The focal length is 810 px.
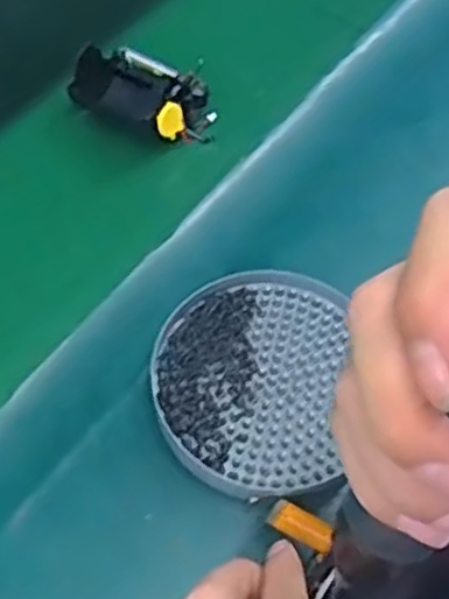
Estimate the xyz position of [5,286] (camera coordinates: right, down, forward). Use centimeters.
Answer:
(-12.1, -0.8, 45.5)

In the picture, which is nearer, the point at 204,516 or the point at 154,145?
the point at 204,516

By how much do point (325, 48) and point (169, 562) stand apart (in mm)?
366

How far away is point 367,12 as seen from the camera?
577mm

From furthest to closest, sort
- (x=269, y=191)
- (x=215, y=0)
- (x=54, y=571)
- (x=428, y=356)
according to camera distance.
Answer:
(x=215, y=0), (x=269, y=191), (x=54, y=571), (x=428, y=356)

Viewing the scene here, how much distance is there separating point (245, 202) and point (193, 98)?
78 millimetres

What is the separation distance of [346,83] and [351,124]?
0.103 feet

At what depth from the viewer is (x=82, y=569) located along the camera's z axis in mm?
359

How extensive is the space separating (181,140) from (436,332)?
0.345m

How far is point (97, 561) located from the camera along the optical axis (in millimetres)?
361

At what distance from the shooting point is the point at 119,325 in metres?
0.413

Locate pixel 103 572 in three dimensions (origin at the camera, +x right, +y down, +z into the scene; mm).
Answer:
(-53, 119, 359)

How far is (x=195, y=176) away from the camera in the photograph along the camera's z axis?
0.491 metres

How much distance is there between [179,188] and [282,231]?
0.234 ft

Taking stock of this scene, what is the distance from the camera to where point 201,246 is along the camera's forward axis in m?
0.442

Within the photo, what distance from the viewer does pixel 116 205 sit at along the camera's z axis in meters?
0.476

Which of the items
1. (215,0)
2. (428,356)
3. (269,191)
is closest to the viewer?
(428,356)

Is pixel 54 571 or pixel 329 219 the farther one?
pixel 329 219

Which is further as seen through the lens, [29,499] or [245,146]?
[245,146]

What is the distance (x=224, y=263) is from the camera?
443mm

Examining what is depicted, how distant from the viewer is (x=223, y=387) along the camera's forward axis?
394 millimetres

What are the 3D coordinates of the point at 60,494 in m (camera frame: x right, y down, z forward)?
(-0.074, 0.088, 0.373)

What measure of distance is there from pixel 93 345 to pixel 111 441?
0.165 ft
